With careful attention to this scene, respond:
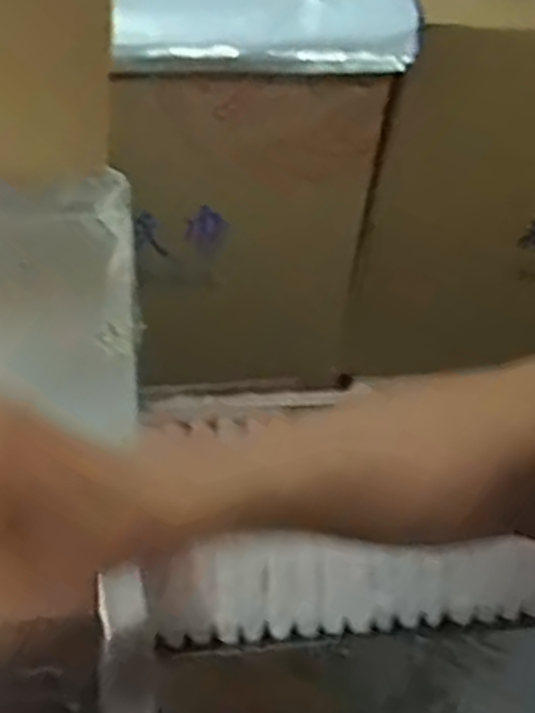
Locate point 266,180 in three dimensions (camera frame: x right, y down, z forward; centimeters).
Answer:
(-0.1, -13.8, 70.4)

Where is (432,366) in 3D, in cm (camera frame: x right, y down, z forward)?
(15.6, 0.9, 87.1)

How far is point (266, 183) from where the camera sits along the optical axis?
70.8 cm

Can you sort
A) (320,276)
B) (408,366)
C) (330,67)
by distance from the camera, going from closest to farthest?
(330,67)
(320,276)
(408,366)

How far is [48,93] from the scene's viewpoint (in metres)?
0.489

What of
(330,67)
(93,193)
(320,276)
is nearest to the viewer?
(93,193)

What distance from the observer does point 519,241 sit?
0.761m

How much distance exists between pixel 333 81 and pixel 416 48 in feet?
0.192

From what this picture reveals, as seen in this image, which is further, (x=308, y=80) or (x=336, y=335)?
(x=336, y=335)

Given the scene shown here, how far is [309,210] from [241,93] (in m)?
0.145

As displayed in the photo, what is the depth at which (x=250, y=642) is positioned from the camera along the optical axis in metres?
0.489

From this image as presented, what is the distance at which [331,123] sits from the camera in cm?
65.6

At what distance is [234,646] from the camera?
1.605 ft

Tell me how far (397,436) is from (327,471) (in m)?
0.042

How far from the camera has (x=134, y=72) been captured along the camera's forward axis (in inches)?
23.12

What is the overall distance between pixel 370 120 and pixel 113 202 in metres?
0.220

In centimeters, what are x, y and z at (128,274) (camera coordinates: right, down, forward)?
(-8.1, -4.8, 52.3)

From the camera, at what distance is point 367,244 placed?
0.769 m

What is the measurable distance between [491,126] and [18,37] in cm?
36.6

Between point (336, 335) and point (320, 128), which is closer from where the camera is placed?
point (320, 128)

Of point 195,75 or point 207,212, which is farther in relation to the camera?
point 207,212

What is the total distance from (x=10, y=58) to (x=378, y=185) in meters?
0.338

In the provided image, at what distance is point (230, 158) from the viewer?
26.60 inches
